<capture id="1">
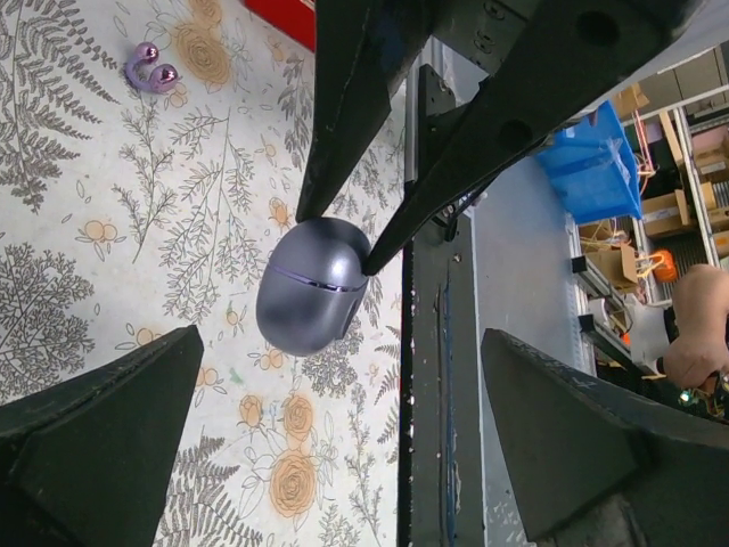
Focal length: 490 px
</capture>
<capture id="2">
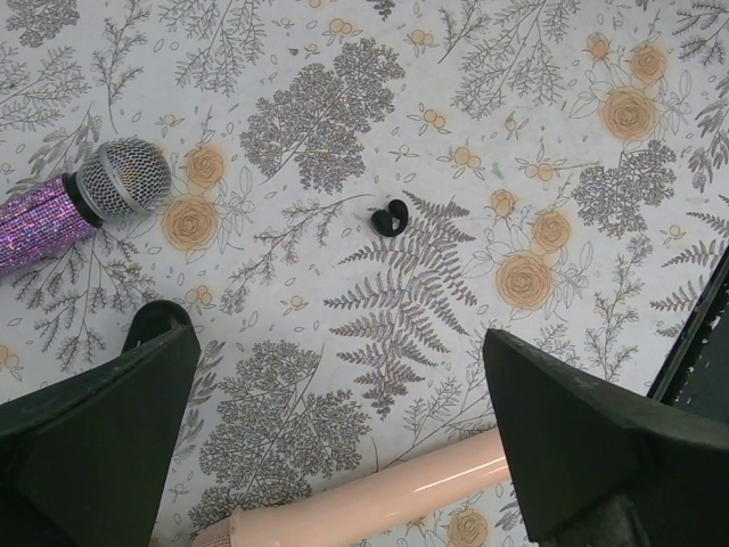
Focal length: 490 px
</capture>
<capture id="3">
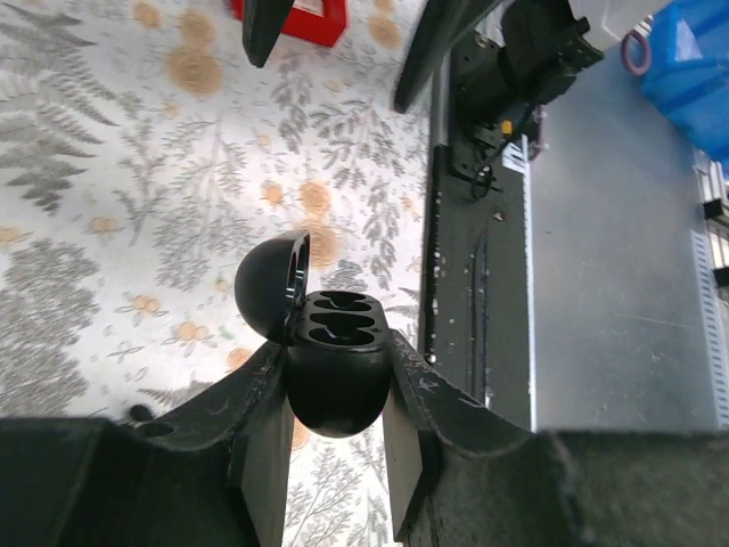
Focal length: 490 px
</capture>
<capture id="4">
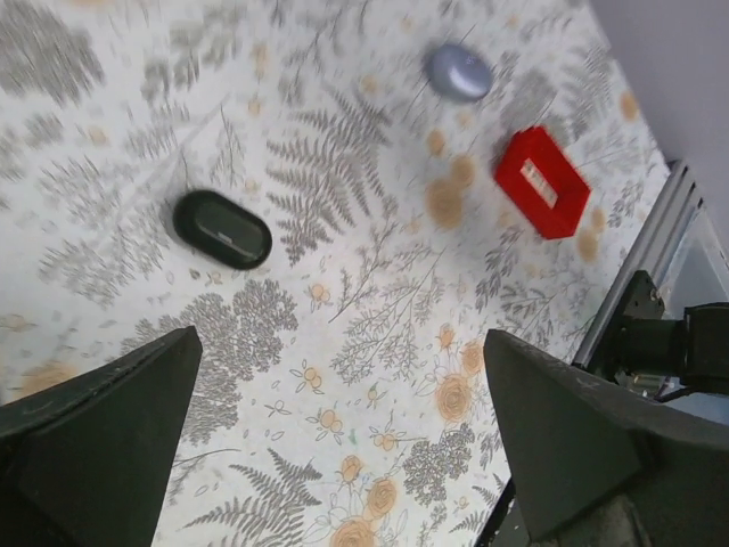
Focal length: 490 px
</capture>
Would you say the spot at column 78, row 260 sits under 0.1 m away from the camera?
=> Nope
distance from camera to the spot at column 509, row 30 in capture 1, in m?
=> About 0.130 m
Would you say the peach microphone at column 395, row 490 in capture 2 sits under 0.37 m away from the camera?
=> Yep
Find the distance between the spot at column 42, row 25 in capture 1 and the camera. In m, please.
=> About 0.247 m
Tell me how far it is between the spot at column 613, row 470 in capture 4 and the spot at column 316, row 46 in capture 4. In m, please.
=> About 0.375 m
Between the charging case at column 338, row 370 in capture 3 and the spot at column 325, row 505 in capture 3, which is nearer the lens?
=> The charging case at column 338, row 370 in capture 3
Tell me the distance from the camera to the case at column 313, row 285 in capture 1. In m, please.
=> About 0.145 m
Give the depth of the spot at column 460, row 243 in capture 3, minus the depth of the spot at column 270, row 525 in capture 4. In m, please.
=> 0.162 m
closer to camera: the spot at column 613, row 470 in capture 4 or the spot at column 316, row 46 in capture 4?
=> The spot at column 613, row 470 in capture 4
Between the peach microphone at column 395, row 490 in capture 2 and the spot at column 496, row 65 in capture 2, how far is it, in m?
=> About 0.302 m
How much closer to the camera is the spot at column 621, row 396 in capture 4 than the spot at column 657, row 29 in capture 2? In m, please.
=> 0.276 m
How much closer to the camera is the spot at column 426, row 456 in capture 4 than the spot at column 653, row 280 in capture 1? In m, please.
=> 3.139 m
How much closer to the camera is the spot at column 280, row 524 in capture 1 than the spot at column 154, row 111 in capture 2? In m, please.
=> 0.049 m
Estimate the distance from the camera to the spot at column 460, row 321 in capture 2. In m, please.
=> About 0.342 m
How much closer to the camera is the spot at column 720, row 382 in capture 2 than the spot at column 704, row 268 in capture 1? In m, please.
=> 0.678 m
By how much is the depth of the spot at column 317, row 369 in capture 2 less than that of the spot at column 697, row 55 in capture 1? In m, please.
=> 0.052 m
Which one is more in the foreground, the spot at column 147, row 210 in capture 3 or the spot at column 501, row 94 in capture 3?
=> The spot at column 147, row 210 in capture 3
